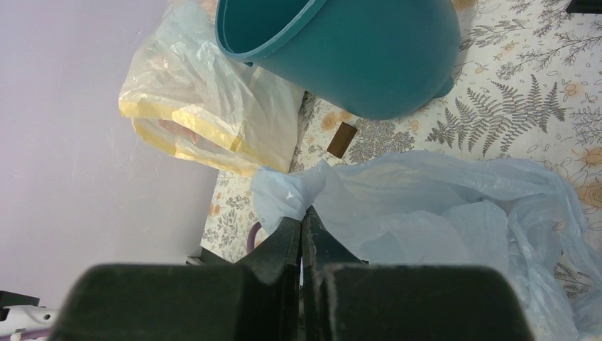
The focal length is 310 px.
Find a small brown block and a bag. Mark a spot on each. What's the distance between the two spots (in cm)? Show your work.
Small brown block: pixel (346, 133), depth ≈ 54.0 cm
Bag: pixel (211, 109), depth ≈ 53.2 cm
Difference across the image ≈ 23.7 cm
Depth difference = 54.0 - 53.2 = 0.8 cm
Distance = √(difference across the image² + depth difference²) = √(23.7² + 0.8²) = 23.7 cm
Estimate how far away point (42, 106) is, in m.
0.617
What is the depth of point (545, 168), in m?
0.322
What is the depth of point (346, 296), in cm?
3.1
